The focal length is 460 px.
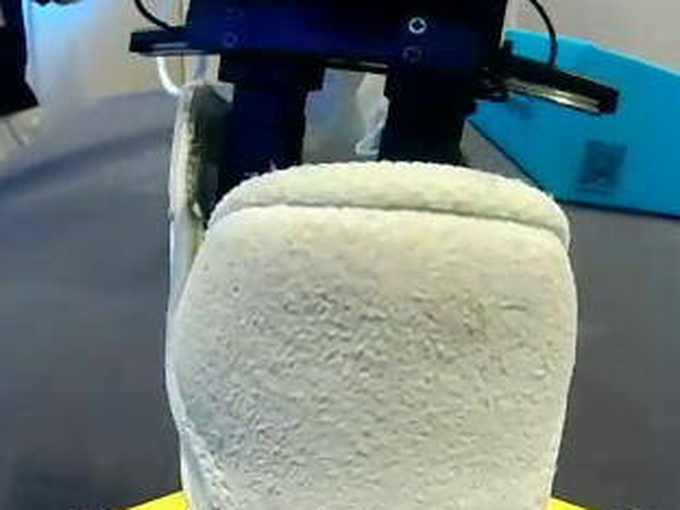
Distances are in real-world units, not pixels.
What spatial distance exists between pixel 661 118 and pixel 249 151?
373mm

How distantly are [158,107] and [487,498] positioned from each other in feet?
2.469

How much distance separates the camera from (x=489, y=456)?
59mm

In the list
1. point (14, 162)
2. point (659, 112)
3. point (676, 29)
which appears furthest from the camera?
point (676, 29)

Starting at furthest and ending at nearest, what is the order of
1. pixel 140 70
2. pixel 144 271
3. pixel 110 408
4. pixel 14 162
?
1. pixel 140 70
2. pixel 14 162
3. pixel 144 271
4. pixel 110 408

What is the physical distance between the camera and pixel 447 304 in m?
0.058

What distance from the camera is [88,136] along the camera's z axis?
1.844 feet

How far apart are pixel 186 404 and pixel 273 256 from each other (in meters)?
0.027

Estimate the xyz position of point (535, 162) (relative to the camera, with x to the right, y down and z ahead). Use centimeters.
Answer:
(18.2, -9.3, 40.3)

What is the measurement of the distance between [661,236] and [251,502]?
400mm

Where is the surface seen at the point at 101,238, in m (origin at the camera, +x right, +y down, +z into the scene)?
(-0.167, -0.016, 0.292)

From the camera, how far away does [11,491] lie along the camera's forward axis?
12.2 cm

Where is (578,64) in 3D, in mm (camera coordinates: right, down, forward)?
(187, -161, 312)

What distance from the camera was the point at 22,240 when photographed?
0.296m

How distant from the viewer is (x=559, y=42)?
0.339 m

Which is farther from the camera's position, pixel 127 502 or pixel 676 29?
pixel 676 29

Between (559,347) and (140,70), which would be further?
(140,70)

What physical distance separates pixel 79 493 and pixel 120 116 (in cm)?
65.4

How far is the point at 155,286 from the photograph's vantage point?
0.241 metres

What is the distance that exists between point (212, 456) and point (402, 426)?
1.14 inches

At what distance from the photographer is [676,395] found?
170mm

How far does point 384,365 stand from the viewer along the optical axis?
0.058 meters

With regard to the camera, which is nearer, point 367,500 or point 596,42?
point 367,500
